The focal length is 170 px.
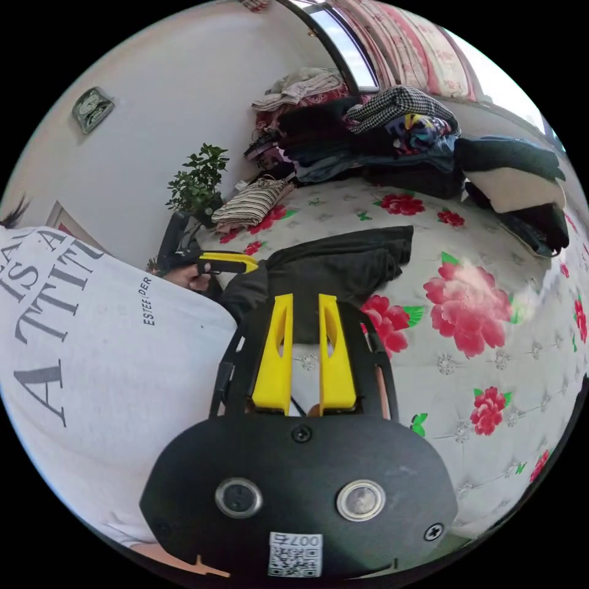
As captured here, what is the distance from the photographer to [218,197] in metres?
1.007

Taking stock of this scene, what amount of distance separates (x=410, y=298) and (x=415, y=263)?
0.118 metres

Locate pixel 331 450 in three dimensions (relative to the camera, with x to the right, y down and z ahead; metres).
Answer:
(0.011, 0.045, 0.039)

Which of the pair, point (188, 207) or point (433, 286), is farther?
point (188, 207)

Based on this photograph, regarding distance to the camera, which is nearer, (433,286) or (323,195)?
(433,286)

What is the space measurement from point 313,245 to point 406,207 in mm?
411

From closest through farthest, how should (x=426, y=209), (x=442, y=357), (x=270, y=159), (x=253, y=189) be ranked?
1. (x=442, y=357)
2. (x=426, y=209)
3. (x=253, y=189)
4. (x=270, y=159)

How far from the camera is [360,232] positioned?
1.803 feet

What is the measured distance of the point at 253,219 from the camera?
868 millimetres

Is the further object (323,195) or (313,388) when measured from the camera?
(323,195)

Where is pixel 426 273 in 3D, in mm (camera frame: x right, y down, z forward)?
(360, -70, 378)

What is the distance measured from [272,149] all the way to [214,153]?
22.55 inches

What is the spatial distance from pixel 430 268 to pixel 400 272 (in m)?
0.091

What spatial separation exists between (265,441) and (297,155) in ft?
3.659

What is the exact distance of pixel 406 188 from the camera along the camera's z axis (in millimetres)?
580

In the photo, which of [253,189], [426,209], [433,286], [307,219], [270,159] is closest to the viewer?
[433,286]

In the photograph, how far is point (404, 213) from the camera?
522 millimetres

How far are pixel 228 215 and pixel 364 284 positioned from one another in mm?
868

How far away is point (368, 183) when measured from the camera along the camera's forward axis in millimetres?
721

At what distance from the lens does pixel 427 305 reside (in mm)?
340

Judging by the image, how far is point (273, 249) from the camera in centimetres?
70.8

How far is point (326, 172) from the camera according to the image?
821 millimetres

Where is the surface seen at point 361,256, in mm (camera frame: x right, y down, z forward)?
(191, -117, 442)
